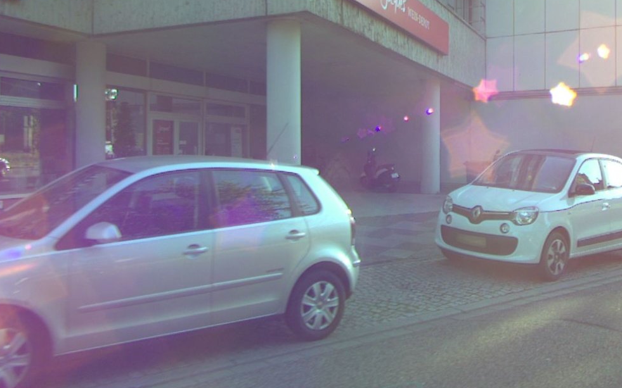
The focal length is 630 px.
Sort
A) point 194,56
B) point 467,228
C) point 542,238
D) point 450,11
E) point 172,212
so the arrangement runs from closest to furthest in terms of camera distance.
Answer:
1. point 172,212
2. point 542,238
3. point 467,228
4. point 194,56
5. point 450,11

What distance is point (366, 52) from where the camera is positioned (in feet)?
48.4

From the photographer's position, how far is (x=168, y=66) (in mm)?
16321

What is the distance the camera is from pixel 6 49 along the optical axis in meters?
12.1

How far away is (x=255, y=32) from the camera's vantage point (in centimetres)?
1224

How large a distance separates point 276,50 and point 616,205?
19.3 ft

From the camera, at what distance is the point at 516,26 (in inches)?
897

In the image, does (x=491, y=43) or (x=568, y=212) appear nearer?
(x=568, y=212)

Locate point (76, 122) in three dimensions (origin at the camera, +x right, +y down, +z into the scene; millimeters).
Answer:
(-4943, -1464, 13231)

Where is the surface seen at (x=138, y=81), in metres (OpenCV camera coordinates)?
(-4.18, -2.62, 15.11)

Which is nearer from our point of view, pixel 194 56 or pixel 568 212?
pixel 568 212

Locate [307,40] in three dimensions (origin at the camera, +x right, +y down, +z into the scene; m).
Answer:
(-0.07, -3.16, 13.26)

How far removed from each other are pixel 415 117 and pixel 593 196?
17.0 metres

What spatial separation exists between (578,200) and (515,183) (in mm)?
795

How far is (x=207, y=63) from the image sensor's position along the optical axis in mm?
16679

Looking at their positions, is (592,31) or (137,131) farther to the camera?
(592,31)

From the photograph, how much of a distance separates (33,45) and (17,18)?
58.3 inches

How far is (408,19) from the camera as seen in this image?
14281 mm

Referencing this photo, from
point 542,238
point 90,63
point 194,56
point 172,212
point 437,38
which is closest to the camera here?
point 172,212

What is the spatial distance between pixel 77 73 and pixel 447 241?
8769 millimetres

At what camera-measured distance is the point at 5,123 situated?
27467 mm

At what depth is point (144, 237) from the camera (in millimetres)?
5724

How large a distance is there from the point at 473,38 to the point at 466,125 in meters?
3.62
